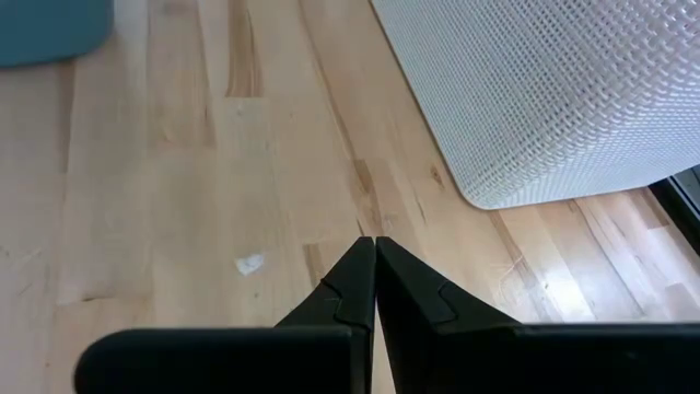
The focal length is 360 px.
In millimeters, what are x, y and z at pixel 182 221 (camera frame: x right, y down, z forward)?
(-102, 14, 217)

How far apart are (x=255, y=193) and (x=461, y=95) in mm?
174

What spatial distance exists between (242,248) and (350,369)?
0.642 ft

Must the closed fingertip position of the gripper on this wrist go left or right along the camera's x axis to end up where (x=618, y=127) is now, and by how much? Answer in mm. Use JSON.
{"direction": "right", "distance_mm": 137}

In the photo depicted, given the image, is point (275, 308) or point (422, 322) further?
point (275, 308)

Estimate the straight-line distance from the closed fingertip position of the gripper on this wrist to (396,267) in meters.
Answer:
0.03

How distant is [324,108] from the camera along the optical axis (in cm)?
30.0

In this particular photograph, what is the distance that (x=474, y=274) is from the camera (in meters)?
0.26

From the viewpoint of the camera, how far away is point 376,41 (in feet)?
1.21

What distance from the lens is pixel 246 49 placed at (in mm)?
305

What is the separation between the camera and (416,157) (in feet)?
1.00

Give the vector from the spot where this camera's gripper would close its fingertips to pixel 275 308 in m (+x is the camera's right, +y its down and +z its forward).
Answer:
(-0.054, 0.046, 0.100)

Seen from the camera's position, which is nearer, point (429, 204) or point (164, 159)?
point (164, 159)

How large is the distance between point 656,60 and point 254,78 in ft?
0.84

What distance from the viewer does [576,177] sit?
270 mm

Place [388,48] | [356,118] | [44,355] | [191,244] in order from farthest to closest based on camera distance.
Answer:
[388,48] > [356,118] > [191,244] > [44,355]

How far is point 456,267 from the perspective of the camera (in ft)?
0.86

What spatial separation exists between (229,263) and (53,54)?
0.617 feet

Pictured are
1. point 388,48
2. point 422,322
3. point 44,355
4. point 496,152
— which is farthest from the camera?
point 388,48

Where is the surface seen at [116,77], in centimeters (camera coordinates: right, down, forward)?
(-16.6, -8.7, 25.3)

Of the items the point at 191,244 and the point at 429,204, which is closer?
the point at 191,244

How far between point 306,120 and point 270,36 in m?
0.10

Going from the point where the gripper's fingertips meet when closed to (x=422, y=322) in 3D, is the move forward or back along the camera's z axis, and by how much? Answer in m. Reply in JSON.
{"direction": "back", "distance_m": 0.049}

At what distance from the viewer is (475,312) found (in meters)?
0.06

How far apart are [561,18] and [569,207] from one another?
20.0cm

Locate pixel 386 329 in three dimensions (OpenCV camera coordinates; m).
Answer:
(0.010, 0.034, 0.090)

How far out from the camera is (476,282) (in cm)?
26.1
